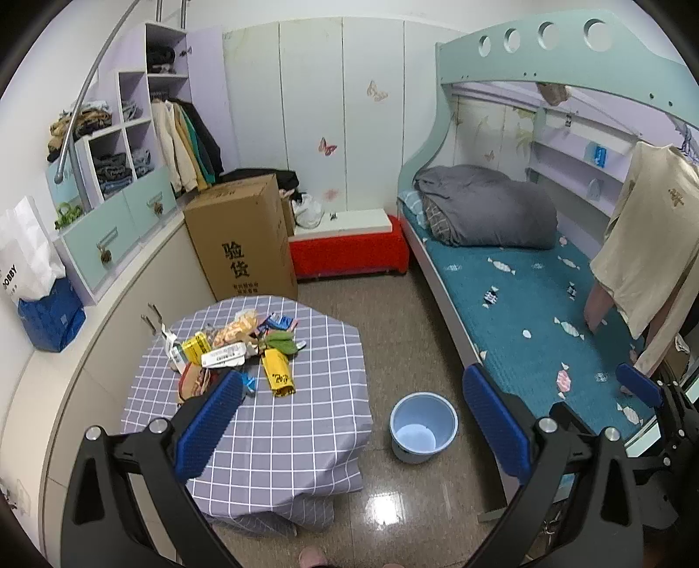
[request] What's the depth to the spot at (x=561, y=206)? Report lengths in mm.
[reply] 1514
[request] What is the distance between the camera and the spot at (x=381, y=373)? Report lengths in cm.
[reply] 131.6
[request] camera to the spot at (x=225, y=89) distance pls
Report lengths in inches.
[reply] 47.4
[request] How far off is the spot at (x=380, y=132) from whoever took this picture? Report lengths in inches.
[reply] 62.0
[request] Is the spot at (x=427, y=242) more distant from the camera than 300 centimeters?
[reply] No
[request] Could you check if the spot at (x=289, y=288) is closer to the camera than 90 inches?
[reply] Yes
